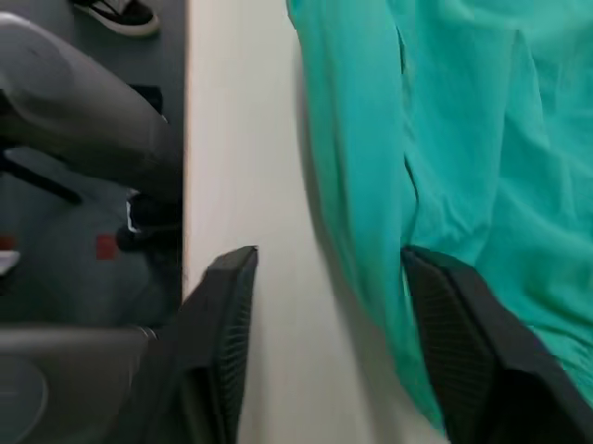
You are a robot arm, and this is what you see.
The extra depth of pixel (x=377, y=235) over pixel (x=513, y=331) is 4.9 cm.
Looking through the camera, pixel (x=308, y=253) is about 13.2 cm away.
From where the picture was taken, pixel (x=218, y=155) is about 14.4 cm away.
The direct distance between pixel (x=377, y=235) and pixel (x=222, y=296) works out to 5.7 cm.
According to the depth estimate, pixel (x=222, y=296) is 7.4 cm from the camera.
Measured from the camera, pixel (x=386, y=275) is 11.3 cm away.
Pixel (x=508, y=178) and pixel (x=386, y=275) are 6.3 cm apart.
